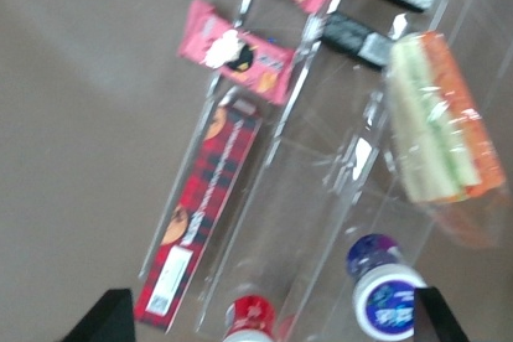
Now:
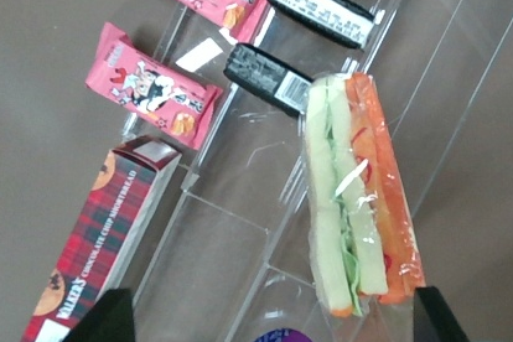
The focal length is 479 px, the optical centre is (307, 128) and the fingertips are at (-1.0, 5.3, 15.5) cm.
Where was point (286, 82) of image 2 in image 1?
[369, 42]
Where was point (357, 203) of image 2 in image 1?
[448, 126]
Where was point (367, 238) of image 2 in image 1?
[459, 150]
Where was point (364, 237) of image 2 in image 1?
[457, 149]
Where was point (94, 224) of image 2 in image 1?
[209, 167]
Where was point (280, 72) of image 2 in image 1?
[364, 34]
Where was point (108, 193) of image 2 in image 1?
[219, 141]
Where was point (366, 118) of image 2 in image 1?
[445, 65]
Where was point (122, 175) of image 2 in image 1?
[230, 125]
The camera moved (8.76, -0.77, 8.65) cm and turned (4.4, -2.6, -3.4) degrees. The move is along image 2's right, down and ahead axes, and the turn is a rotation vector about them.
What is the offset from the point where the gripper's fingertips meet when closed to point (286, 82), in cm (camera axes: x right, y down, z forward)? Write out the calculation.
Same point in image 1: (369, 42)
Lens distortion: small
Without the rotation = (369, 42) rotated by (-4.4, 2.6, 3.4) degrees = (394, 83)
Parallax in x = 394 - 286 = 108 px
Pixels from centre = 394 - 307 = 87 px
Depth = (focal length × move right - pixels from centre × move ahead) / parallax = (479 × 8.76 - 87 × 8.65) / 108 = (4196.04 - 752.55) / 108 = 3443.49 / 108 = 31.9 cm
Right of the camera = (x - centre x) × depth / focal length = (286 - 307) × 31.9 / 479 = -1.4 cm
Down from the camera = (y - centre y) × depth / focal length = (82 - 128) × 31.9 / 479 = -3.1 cm
Offset = (right, down, depth) - fingertips = (-1.4, -3.1, 31.9) - (-1.0, 5.3, 15.5) = (-0.4, -8.4, 16.4) cm
Would the fingertips close on that exact spot? no
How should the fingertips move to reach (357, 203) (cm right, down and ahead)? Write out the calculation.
Same point in image 1: (448, 126)
Lens distortion: small
Without the rotation = (448, 126) rotated by (-4.4, 2.6, 3.4) degrees = (471, 172)
Parallax in x = 471 - 357 = 114 px
Pixels from centre = 471 - 307 = 164 px
Depth = (focal length × move right - pixels from centre × move ahead) / parallax = (479 × 8.76 - 164 × 8.65) / 114 = (4196.04 - 1418.6) / 114 = 2777.44 / 114 = 24.4 cm
Right of the camera = (x - centre x) × depth / focal length = (357 - 307) × 24.4 / 479 = 2.5 cm
Down from the camera = (y - centre y) × depth / focal length = (203 - 128) × 24.4 / 479 = 3.8 cm
Offset = (right, down, depth) - fingertips = (2.5, 3.8, 24.4) - (-1.0, 5.3, 15.5) = (3.5, -1.5, 8.9) cm
Would the fingertips close on that exact spot? no
